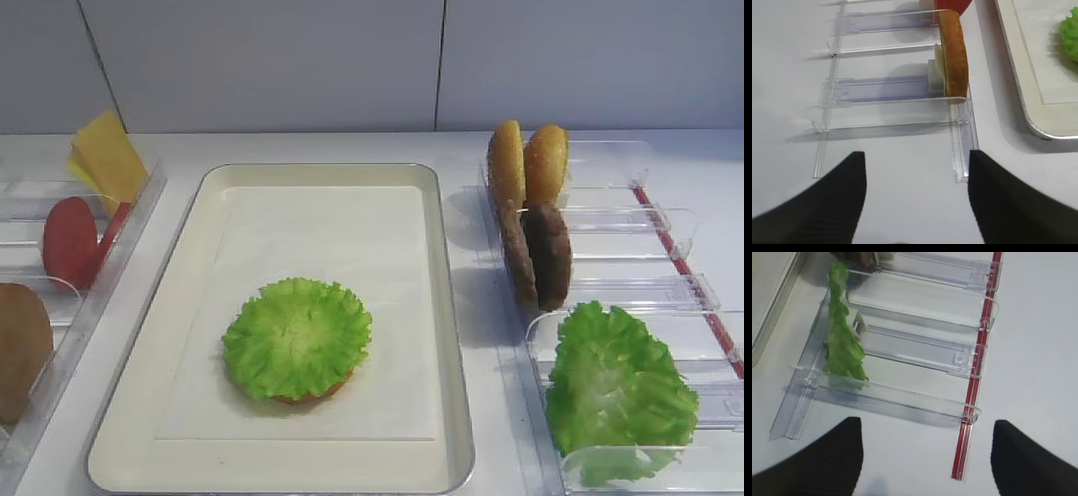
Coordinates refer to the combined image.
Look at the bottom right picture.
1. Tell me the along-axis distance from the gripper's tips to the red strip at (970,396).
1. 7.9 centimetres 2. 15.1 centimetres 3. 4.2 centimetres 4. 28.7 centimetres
2
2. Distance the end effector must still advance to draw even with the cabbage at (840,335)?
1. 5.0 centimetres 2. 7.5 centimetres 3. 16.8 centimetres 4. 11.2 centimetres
4
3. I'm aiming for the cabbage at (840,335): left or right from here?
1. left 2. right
1
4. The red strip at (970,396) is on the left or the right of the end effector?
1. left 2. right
2
